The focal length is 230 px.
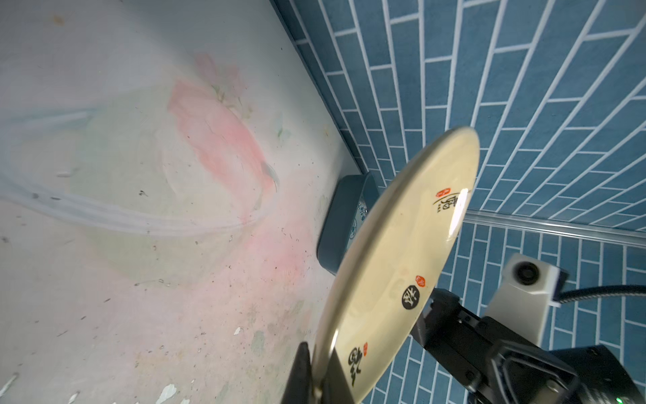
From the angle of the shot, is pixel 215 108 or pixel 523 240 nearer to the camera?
pixel 215 108

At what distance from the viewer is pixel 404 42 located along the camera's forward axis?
11.77 inches

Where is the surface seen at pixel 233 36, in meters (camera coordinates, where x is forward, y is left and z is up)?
(0.254, 0.092, 0.189)

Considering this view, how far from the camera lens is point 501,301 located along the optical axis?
0.24 meters

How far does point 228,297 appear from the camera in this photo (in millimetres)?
310

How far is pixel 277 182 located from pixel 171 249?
6.85 inches

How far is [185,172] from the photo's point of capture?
0.760 ft

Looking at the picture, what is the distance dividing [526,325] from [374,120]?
1.284 ft

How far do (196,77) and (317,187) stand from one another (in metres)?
0.28

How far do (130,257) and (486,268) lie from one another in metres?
0.88

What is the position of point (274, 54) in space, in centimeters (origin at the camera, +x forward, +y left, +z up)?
(30.9, 5.7, 20.8)

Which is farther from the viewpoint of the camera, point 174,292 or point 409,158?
point 409,158

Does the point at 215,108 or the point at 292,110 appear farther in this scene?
the point at 292,110

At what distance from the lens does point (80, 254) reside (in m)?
0.17

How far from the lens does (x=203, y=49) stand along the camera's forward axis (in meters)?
0.23

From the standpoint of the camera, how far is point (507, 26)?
24.8cm

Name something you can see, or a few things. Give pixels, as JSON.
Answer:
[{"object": "cream-yellow plate", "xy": [402, 266]}]

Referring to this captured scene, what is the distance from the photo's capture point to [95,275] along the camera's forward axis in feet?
0.60
